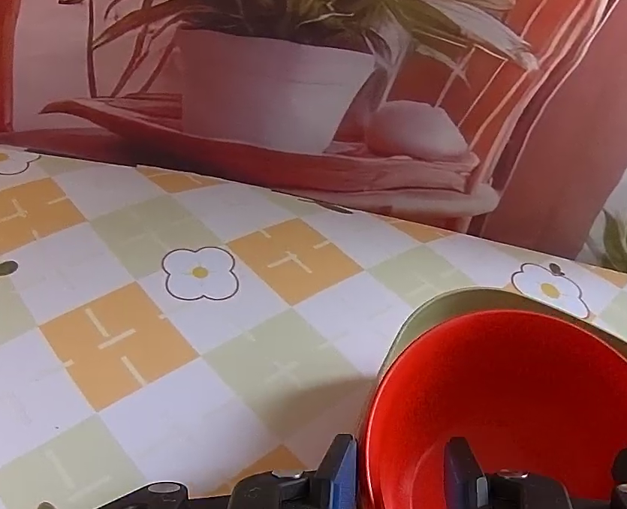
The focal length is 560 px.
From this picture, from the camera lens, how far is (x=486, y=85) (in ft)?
1.335

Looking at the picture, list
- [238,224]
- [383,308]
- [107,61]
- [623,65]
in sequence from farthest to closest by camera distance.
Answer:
1. [623,65]
2. [107,61]
3. [238,224]
4. [383,308]

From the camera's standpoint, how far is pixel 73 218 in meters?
0.299

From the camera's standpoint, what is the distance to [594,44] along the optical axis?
37.5cm

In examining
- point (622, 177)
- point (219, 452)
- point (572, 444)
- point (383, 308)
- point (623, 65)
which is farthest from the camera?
point (622, 177)

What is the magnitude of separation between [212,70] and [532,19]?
0.758 feet

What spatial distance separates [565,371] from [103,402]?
18.8 cm

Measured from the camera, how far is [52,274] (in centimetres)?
26.6

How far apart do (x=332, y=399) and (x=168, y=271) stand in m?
0.108

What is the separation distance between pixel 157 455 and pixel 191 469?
0.015 m

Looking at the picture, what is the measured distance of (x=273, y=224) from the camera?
0.334 m

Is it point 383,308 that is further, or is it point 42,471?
point 383,308

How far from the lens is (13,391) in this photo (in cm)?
21.5

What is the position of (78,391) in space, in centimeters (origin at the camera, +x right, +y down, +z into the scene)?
(-10.4, 5.6, 22.3)

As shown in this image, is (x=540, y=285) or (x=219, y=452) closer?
(x=219, y=452)

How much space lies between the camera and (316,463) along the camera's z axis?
224 mm

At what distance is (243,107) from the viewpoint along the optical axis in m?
0.399

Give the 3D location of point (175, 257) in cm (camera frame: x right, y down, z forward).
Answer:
(-7.4, 0.0, 29.4)

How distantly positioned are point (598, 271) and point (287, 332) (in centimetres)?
26.0

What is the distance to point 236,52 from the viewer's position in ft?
1.214

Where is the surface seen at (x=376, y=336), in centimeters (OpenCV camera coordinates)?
(3.2, 4.2, 28.3)

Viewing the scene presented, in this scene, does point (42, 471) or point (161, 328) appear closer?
point (42, 471)

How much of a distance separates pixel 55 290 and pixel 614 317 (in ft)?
1.131
